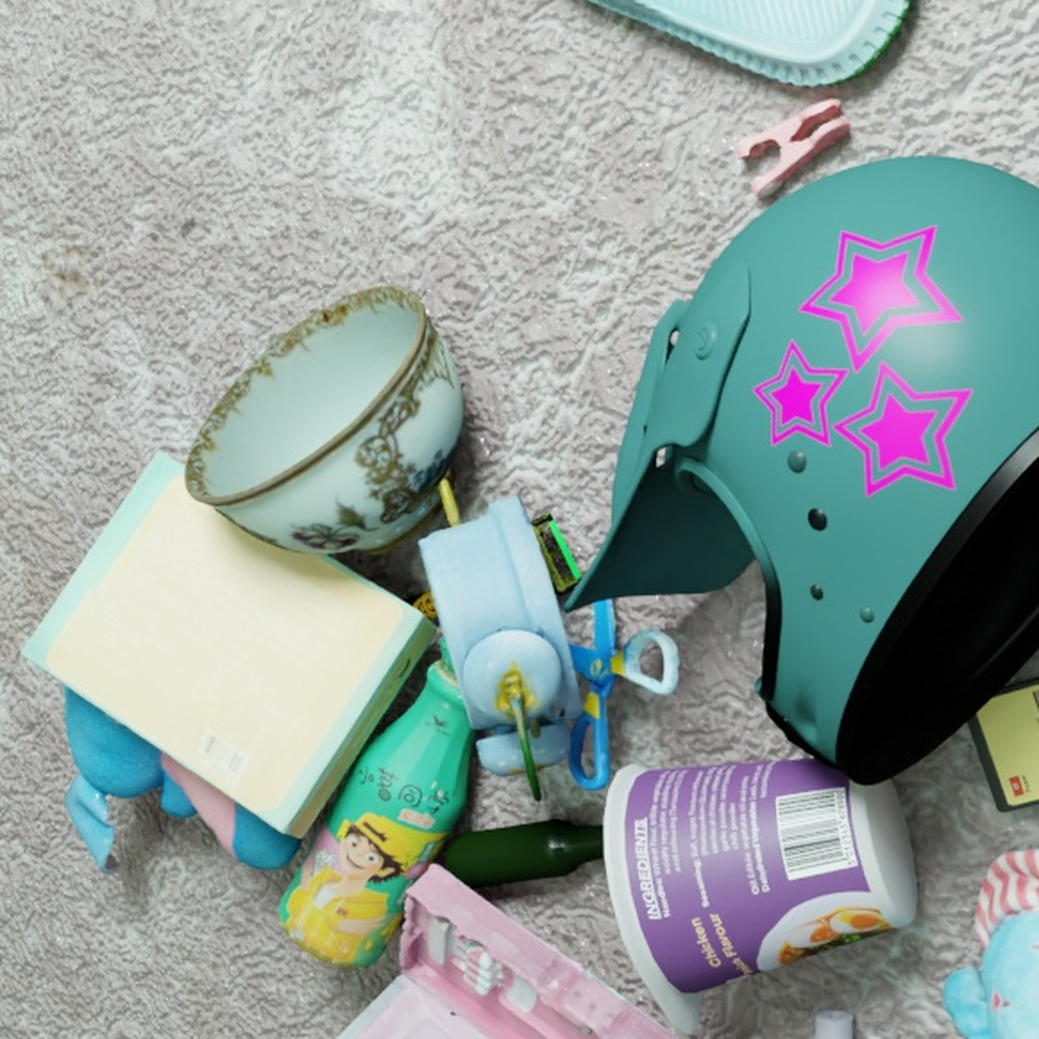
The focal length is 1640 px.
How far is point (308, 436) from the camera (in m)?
0.840
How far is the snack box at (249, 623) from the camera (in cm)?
92.6
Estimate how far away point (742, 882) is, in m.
0.739
